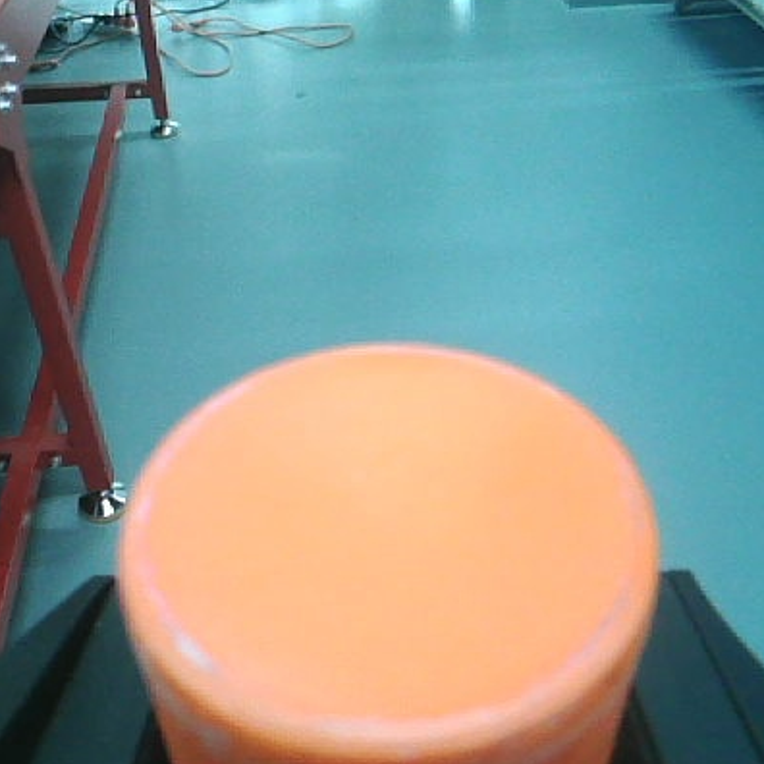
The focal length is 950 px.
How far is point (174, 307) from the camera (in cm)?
200.7
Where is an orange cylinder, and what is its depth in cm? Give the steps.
Position in the image: (388, 523)
Edges: (122, 605), (654, 605)
Span in the image = 654 − 122 = 532 px
Real span ≈ 4.5 cm
Depth = focal length × real span / span in the image = 950 × 4.5 / 532 = 8.0 cm
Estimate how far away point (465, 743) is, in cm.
7.3
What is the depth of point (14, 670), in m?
0.096
